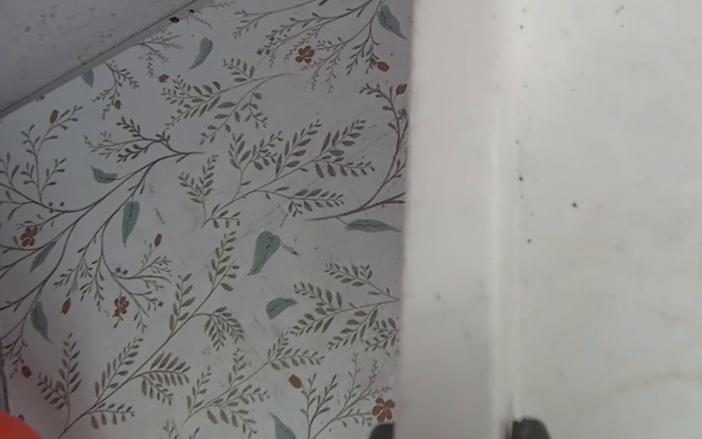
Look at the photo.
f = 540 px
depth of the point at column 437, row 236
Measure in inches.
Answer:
3.1
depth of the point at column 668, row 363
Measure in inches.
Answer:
3.7
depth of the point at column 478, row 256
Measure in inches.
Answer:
3.0
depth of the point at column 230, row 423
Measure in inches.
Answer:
16.1
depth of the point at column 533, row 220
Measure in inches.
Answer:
4.2
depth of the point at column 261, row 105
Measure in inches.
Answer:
17.3
